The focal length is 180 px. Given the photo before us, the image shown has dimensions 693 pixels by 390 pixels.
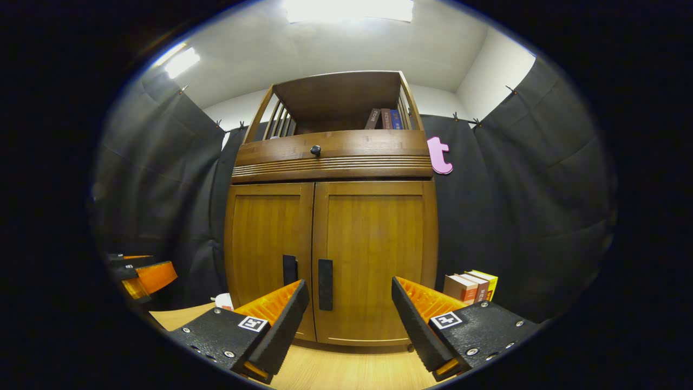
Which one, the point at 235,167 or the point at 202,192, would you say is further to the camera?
the point at 202,192

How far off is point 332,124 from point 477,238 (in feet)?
3.863

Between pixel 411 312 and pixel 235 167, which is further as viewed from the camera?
pixel 235 167

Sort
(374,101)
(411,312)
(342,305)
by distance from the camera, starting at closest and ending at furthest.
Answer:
1. (411,312)
2. (342,305)
3. (374,101)

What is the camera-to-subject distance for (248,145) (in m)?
0.478

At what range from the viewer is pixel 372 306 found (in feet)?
1.088

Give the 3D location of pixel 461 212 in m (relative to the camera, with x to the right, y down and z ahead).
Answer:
(0.686, 0.087, 0.878)

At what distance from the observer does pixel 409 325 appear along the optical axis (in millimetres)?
79

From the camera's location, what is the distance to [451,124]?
1045mm

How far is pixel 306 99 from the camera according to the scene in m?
0.748

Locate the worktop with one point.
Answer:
(352,371)

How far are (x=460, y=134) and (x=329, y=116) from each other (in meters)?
0.954

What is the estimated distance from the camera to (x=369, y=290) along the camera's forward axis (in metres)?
0.342

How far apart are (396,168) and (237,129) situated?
1.497 m

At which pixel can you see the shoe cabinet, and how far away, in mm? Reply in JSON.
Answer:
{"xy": [330, 260], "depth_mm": 356}

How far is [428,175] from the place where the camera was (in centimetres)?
37.4

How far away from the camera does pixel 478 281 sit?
37.2 cm

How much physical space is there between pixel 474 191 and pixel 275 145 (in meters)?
1.121

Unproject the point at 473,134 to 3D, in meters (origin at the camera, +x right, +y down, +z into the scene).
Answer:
(0.980, -0.577, 0.992)
